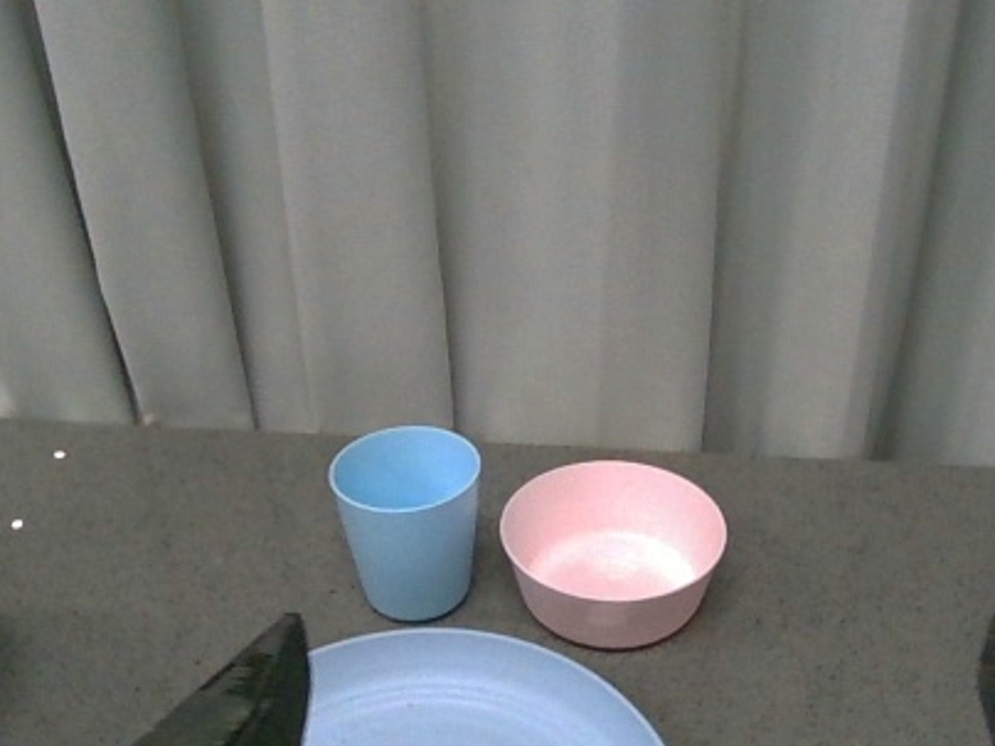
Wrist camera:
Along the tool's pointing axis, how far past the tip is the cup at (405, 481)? 14.8 in.
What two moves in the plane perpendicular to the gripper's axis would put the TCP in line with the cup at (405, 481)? Left by 3.4 in / down by 9.1 in.
